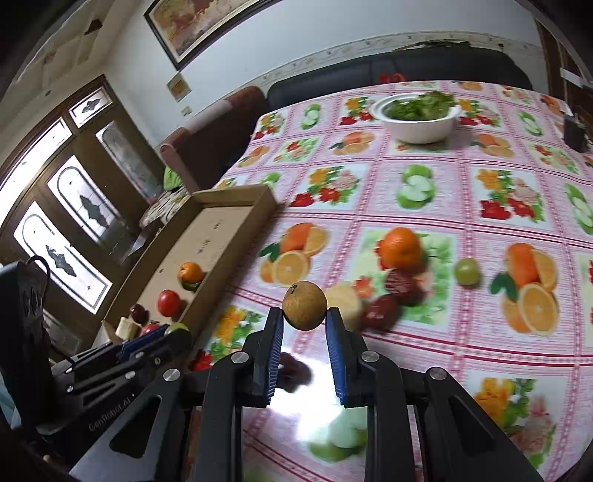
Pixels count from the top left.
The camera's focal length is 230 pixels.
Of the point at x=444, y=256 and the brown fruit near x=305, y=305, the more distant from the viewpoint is the point at x=444, y=256.
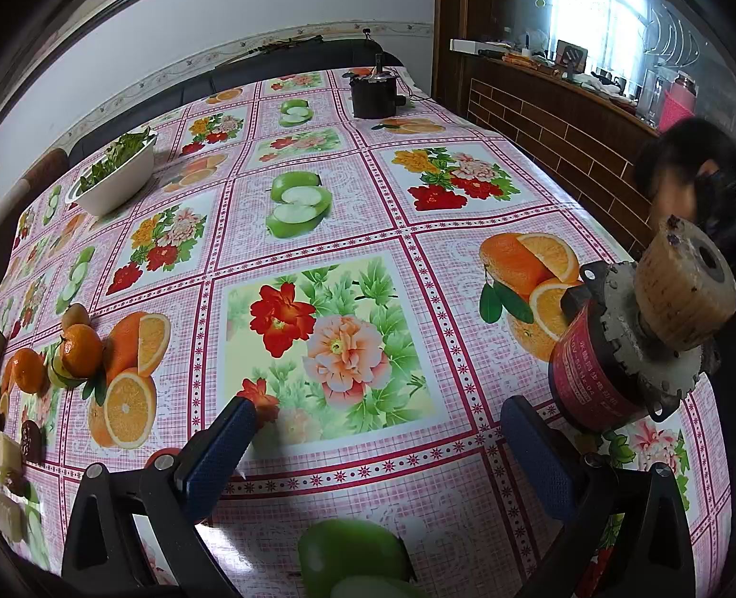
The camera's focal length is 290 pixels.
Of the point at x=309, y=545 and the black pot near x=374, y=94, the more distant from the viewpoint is the black pot near x=374, y=94.
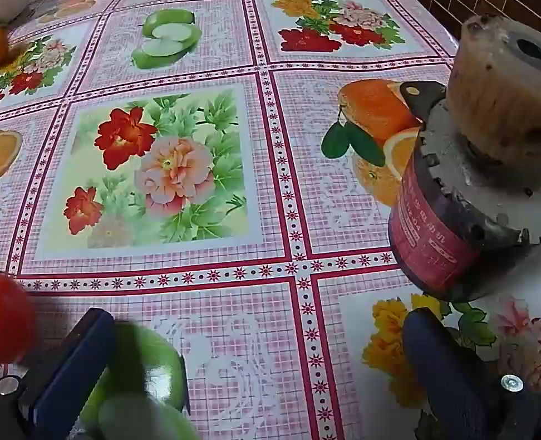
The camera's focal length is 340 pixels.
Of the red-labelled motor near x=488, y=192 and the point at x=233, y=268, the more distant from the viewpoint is the point at x=233, y=268.
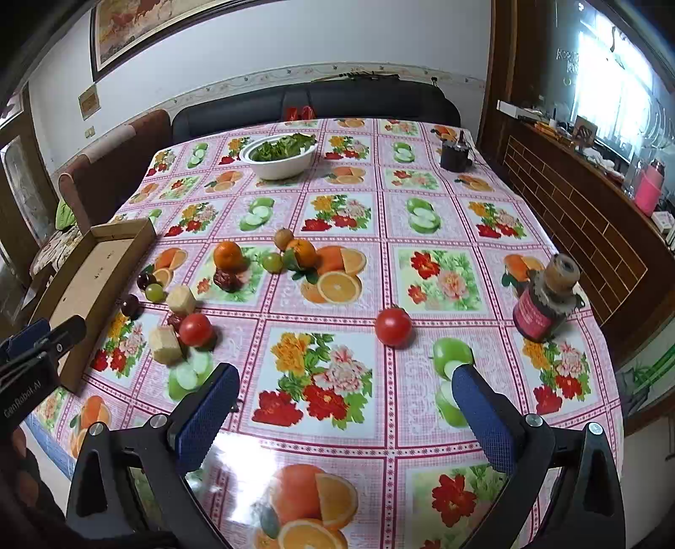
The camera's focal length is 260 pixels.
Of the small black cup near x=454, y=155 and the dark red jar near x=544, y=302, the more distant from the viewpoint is the small black cup.
